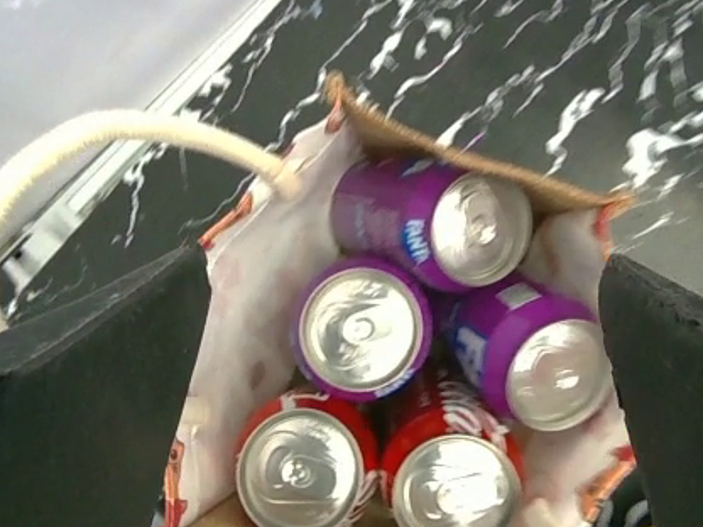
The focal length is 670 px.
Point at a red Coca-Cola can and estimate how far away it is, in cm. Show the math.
Pixel: (306, 475)
Edges: (235, 466), (377, 466)
Span in the image = 377 - 235 = 142 px
Real span ~ 6.1 cm
Depth = focal length * real span / span in the image = 670 * 6.1 / 142 = 28.8 cm
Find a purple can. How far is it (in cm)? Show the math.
Pixel: (452, 223)
Edges: (416, 275), (446, 164)
Span in the image = sqrt((446 - 416)**2 + (275 - 164)**2) = 115 px
Real span ~ 5.3 cm
Depth = focal length * real span / span in the image = 670 * 5.3 / 115 = 30.9 cm
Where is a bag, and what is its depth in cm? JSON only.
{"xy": [272, 244], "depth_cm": 33.9}
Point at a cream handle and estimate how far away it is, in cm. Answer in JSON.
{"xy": [88, 130], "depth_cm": 19.5}
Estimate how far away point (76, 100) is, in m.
0.403
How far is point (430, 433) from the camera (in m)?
0.284
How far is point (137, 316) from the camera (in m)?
0.112
